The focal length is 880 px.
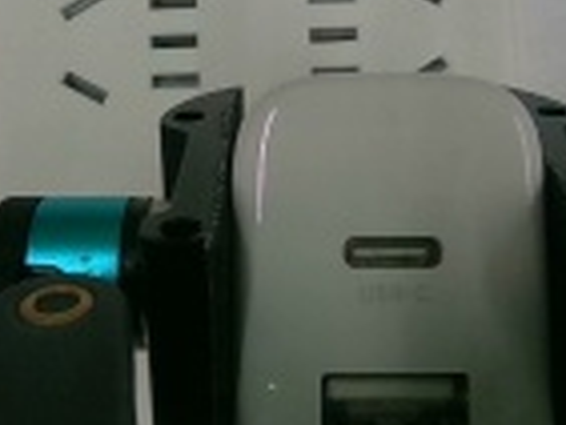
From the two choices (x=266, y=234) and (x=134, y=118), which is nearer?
(x=266, y=234)

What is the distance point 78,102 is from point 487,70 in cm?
6.5

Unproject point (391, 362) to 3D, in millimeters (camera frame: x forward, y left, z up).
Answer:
(83, -10, -14)

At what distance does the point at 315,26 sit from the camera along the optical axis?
0.14 metres

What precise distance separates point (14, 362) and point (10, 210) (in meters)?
0.03

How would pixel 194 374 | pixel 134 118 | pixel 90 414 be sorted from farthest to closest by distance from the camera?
pixel 134 118 → pixel 194 374 → pixel 90 414

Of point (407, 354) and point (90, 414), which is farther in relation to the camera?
point (407, 354)

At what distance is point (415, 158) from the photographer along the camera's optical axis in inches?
3.35

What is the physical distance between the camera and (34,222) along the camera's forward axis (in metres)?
0.09

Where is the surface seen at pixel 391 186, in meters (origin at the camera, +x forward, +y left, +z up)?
(0.085, -0.010, 0.003)

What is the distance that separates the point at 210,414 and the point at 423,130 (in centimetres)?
3.4

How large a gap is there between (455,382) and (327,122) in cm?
2.7

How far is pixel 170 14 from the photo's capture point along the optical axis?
136 mm

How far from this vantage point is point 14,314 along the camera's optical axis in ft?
0.23

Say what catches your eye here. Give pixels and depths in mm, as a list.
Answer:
- white USB charger [399, 326]: 83 mm

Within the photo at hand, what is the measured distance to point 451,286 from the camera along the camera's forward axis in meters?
0.08

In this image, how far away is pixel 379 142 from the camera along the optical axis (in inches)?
3.37

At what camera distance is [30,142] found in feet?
0.44
